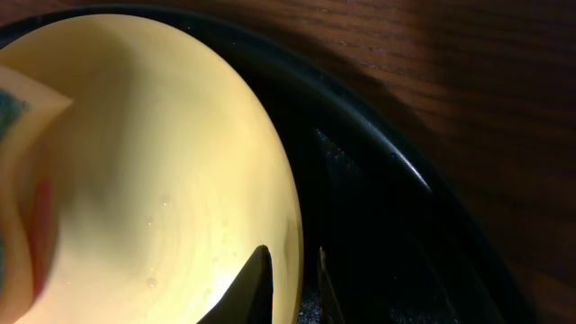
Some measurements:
Would moving the yellow plate at <162, 162> left or right bring it to the horizontal centre of the image?
right
What lateral direction in this image must the tray at <387, 207> travel to become aligned with the gripper?
left
